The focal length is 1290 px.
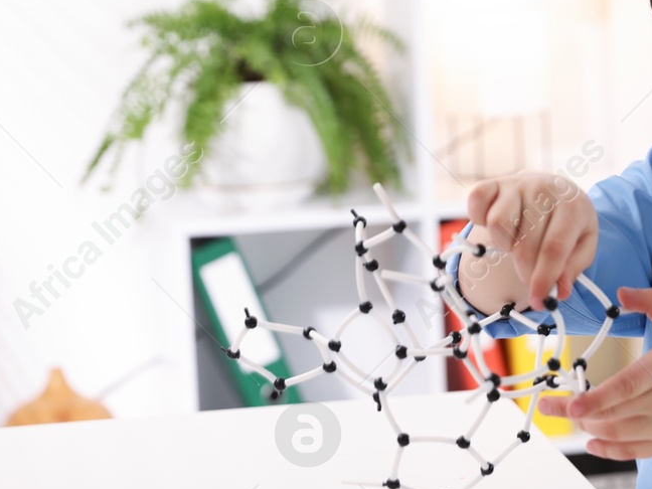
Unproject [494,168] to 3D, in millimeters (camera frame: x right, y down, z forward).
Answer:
(365, -165, 2790)

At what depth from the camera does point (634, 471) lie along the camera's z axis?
2.89 metres

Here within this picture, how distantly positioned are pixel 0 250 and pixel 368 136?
785 mm

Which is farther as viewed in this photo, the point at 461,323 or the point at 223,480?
the point at 223,480

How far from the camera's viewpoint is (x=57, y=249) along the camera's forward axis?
8.96 feet

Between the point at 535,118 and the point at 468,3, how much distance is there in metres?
0.29

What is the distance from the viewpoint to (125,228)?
273 centimetres

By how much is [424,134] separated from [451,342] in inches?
66.3

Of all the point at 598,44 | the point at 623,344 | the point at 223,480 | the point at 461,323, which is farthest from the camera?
the point at 598,44

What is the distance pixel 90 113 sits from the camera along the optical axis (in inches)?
106

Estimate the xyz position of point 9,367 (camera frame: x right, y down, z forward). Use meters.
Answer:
(-0.64, 0.25, 2.78)

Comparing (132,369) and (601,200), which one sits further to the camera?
(132,369)

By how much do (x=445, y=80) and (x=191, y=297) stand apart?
727 mm

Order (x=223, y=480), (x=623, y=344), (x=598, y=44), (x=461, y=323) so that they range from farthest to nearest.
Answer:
(x=598, y=44), (x=623, y=344), (x=223, y=480), (x=461, y=323)

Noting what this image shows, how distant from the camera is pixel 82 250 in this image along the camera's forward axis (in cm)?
273

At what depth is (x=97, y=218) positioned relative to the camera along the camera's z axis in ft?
8.92

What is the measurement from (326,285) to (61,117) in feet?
2.11

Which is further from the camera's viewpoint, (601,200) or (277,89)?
(277,89)

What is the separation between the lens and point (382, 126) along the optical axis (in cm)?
264

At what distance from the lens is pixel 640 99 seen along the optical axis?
8.34 feet

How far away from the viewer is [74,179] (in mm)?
2715

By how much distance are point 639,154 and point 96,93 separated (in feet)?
3.62

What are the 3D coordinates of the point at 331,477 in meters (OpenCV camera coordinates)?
(0.01, 0.21, 1.16)
